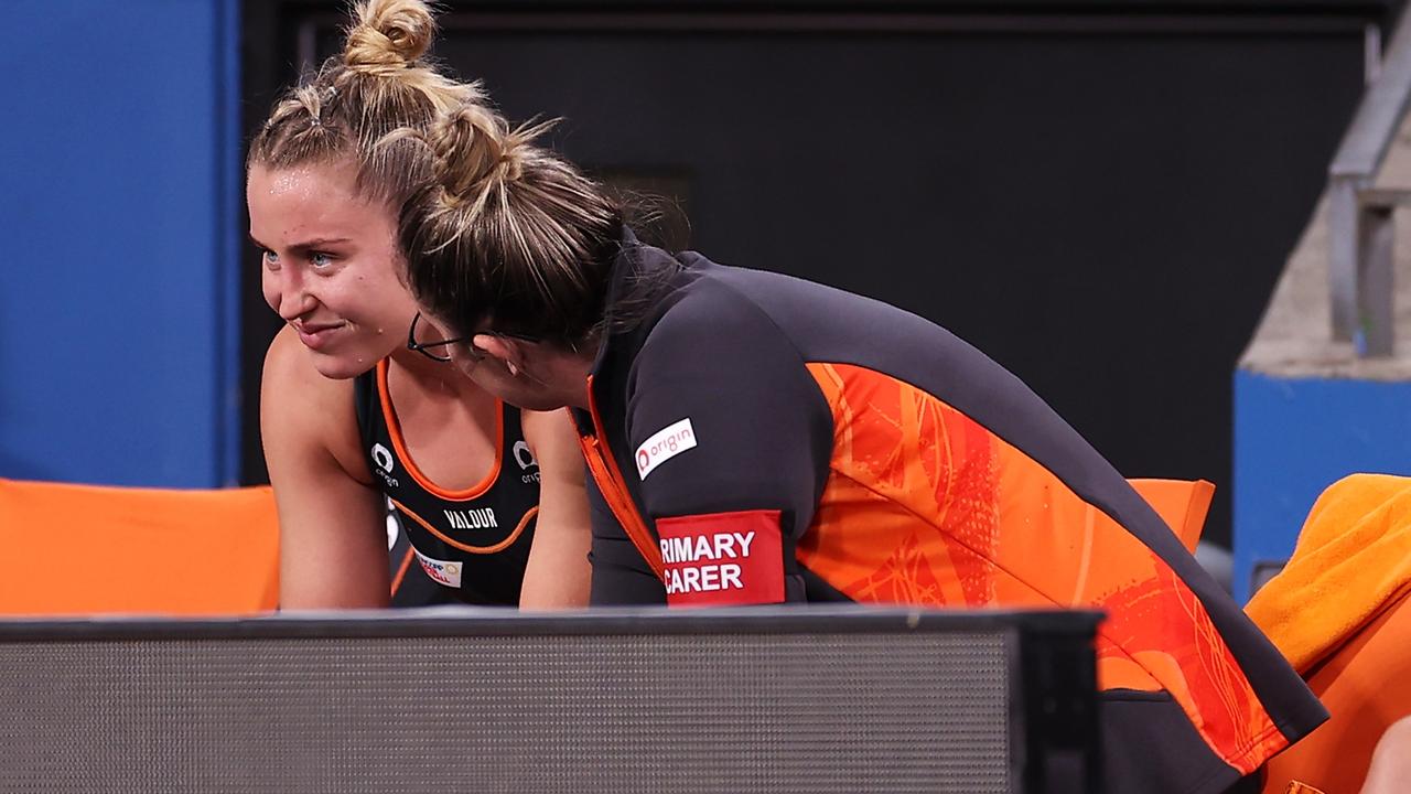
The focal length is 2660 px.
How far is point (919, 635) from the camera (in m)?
1.64
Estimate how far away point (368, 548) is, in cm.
271.0
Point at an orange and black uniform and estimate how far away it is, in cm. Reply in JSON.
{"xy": [449, 518], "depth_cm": 261.2}
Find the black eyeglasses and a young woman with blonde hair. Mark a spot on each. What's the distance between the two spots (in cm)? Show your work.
Black eyeglasses: pixel (448, 342), depth ≈ 213.2 cm
Young woman with blonde hair: pixel (825, 451), depth ≈ 204.7 cm
Gap in the image plane ≈ 31.0 cm
Depth gap = 213.2 - 204.7 = 8.5 cm
Distance = sqrt(gap in the image plane^2 + depth gap^2) = sqrt(31.0^2 + 8.5^2) = 32.1 cm
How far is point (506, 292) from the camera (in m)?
2.07
